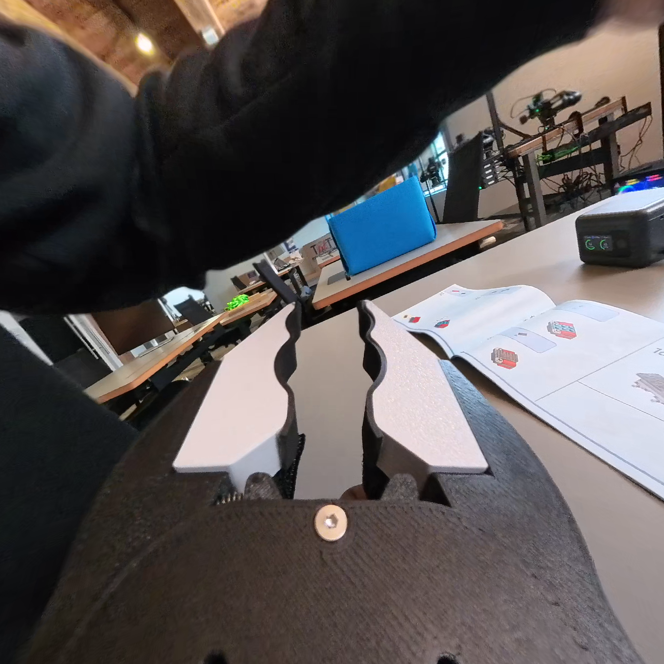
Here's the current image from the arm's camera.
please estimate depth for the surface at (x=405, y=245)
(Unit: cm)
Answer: 117.9
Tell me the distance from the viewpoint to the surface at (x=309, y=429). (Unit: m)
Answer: 0.289
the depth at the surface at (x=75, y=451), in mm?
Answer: 143
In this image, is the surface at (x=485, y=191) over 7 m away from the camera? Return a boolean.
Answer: False
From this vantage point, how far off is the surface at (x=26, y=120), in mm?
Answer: 153
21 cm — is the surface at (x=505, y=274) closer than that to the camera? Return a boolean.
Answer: False
